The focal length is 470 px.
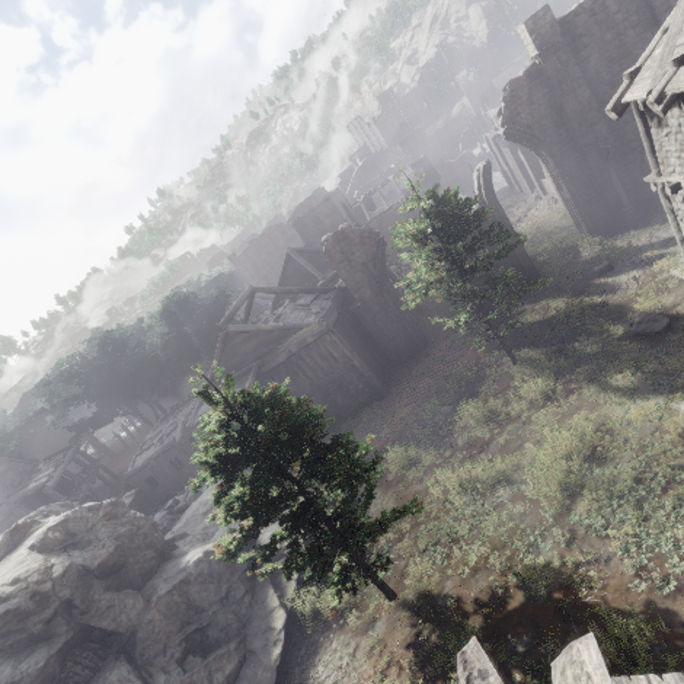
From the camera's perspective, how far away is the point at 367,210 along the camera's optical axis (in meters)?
57.8

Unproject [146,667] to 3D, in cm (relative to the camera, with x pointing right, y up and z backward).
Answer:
(-547, -915, -1291)

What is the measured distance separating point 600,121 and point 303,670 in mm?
27234

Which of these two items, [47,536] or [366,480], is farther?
[47,536]

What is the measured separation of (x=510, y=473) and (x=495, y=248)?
1570 cm

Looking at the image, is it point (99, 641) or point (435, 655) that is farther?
point (99, 641)

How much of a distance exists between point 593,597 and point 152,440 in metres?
33.3

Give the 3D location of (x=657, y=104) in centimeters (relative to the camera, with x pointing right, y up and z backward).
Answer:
(795, 596, -1166)

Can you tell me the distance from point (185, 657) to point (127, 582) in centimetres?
309

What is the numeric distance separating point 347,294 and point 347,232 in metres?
4.63

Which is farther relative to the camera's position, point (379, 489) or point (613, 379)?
point (379, 489)

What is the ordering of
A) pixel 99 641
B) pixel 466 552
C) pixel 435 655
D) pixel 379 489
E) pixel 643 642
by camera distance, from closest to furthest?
pixel 643 642 < pixel 435 655 < pixel 466 552 < pixel 99 641 < pixel 379 489

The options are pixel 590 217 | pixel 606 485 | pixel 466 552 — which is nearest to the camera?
pixel 606 485

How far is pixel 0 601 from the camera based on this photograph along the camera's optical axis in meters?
12.5

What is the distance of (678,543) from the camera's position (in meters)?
9.35

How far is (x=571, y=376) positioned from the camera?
16595 mm

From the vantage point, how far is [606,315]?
61.2 feet

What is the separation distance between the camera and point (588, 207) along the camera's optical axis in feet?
83.3

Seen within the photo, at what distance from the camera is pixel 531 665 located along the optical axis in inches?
354

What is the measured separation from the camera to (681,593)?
336 inches

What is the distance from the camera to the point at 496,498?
13.6 metres

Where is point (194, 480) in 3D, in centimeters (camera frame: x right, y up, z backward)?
(-333, -317, -1060)

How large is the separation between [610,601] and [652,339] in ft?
32.4
